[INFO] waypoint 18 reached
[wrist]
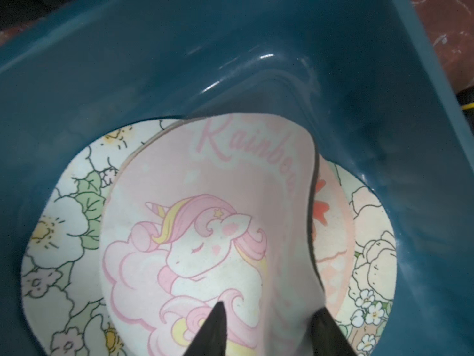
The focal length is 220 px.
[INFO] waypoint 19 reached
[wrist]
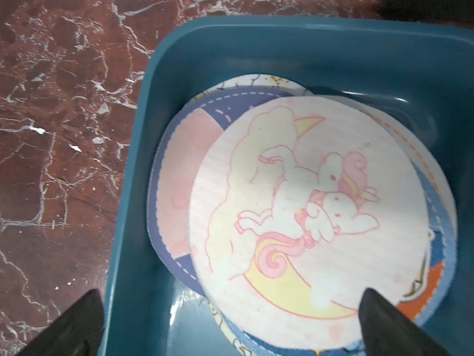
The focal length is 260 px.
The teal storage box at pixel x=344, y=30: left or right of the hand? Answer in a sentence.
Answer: To grasp the teal storage box at pixel x=344, y=30, the jaws have to slide right.
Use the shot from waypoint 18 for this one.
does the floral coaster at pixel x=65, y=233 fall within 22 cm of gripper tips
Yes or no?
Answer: Yes
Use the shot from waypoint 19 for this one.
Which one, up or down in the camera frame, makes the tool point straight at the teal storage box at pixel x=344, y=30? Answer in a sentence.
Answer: In the wrist camera frame, the gripper points at the teal storage box at pixel x=344, y=30 by going up.
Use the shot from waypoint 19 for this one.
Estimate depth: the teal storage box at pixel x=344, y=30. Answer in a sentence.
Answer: The range from the camera to the teal storage box at pixel x=344, y=30 is 17.0 cm.
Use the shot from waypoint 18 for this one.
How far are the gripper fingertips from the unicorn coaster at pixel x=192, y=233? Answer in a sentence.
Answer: Measured at the fingertips, my distance to the unicorn coaster at pixel x=192, y=233 is 7.1 cm.
